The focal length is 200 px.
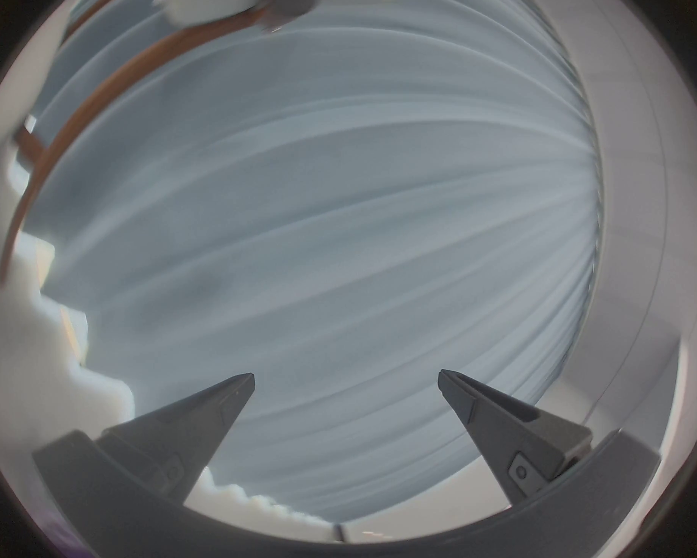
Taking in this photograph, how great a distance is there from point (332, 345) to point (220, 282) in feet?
0.741

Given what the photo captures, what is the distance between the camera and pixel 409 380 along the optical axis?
0.444 meters

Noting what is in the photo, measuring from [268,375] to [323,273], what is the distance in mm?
238

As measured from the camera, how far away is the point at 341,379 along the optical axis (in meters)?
0.351

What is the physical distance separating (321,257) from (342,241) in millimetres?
40

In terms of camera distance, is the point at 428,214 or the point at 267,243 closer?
the point at 267,243

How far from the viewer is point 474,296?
16.15 inches

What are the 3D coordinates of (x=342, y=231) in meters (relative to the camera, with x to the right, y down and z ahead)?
(-0.009, -0.070, 0.285)

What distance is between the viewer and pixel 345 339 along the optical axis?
1.189ft

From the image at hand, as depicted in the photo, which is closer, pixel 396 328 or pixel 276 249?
pixel 276 249

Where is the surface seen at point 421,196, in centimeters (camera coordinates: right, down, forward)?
(12.0, -13.4, 29.7)

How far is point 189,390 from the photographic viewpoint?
1.018 ft

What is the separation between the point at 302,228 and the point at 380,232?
115mm

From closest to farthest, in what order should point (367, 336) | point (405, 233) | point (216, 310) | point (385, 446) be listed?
1. point (216, 310)
2. point (405, 233)
3. point (367, 336)
4. point (385, 446)

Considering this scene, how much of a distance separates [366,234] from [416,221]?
87 millimetres

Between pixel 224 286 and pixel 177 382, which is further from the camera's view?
pixel 177 382

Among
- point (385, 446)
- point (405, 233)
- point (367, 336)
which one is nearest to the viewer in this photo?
point (405, 233)

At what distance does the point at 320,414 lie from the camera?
41.5 cm

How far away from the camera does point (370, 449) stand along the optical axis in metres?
0.487

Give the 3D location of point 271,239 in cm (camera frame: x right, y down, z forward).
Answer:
(-11.0, -5.7, 26.6)

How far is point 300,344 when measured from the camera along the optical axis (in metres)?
0.348

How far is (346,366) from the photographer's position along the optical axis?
1.176 ft

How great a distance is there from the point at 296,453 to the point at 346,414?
0.193 m
